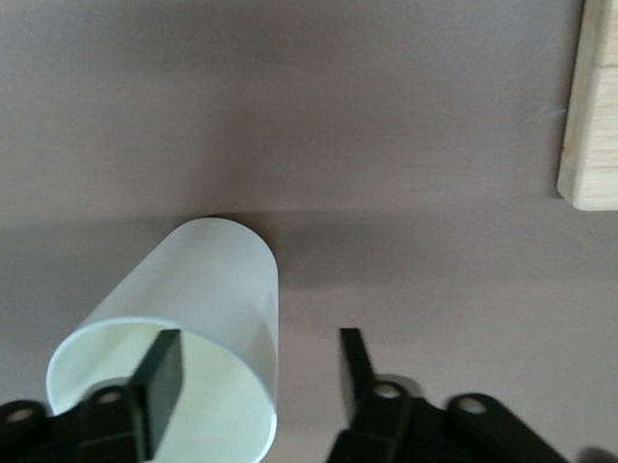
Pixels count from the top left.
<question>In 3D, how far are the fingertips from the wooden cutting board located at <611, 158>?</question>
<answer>around 148 millimeters</answer>
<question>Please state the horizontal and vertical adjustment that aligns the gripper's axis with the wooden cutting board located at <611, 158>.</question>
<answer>131 millimeters right, 68 millimeters up</answer>
